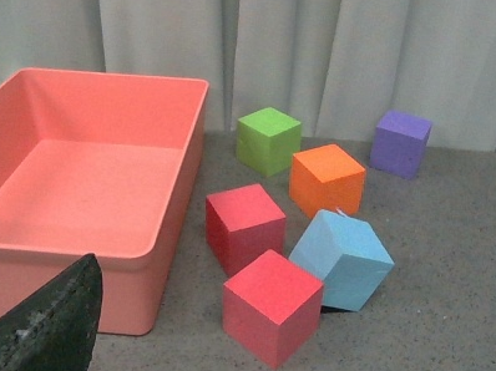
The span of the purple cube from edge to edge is 6.4cm.
